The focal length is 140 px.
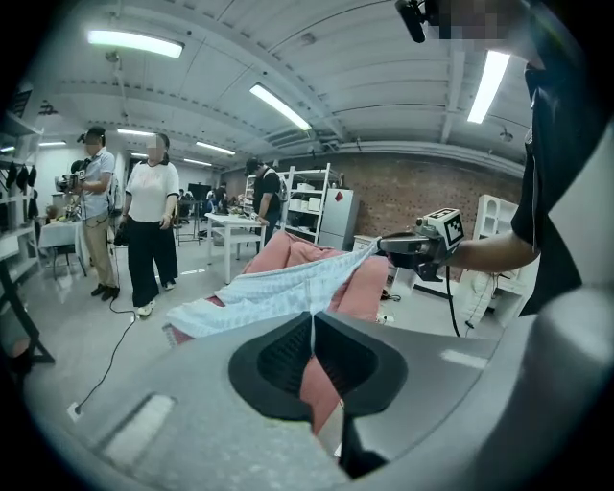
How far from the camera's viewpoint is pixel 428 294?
215.0cm

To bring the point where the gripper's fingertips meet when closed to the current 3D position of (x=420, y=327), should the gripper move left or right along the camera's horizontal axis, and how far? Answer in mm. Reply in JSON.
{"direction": "right", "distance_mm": 1293}

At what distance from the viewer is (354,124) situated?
2.36m

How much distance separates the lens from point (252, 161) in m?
1.75

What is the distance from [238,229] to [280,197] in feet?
2.69

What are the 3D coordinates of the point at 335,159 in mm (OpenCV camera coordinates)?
(622, -1968, 3233)

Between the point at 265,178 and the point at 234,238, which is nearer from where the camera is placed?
the point at 234,238

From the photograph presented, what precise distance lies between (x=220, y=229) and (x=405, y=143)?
3361mm

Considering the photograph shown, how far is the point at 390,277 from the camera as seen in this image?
261.1 centimetres

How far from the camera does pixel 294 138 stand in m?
3.01

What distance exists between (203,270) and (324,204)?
2376 millimetres

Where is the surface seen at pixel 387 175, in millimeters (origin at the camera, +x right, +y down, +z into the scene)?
(1574, -1335, 2604)

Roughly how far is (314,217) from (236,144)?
3.71 m

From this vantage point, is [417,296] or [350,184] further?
[350,184]

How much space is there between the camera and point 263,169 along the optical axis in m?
1.89

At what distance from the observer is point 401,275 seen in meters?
2.24

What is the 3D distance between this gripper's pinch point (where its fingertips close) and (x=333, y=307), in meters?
0.58

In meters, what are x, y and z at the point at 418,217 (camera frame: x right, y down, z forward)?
(2.045, -0.437, 2.332)

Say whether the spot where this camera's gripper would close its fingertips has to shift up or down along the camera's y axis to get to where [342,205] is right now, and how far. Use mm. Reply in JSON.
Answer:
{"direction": "up", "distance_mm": 695}

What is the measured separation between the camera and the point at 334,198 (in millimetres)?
2661

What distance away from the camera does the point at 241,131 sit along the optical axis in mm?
3129

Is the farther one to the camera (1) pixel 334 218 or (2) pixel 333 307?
(1) pixel 334 218

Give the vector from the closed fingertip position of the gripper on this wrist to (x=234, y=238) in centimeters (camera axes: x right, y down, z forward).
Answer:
(-90.9, -8.0, 151.7)

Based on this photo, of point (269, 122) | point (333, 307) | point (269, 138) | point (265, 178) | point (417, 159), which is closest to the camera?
point (333, 307)

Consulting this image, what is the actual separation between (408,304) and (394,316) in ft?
1.70

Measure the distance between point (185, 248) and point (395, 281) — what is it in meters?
3.96

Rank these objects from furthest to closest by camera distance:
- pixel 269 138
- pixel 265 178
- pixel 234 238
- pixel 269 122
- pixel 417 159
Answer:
pixel 269 138, pixel 269 122, pixel 417 159, pixel 265 178, pixel 234 238
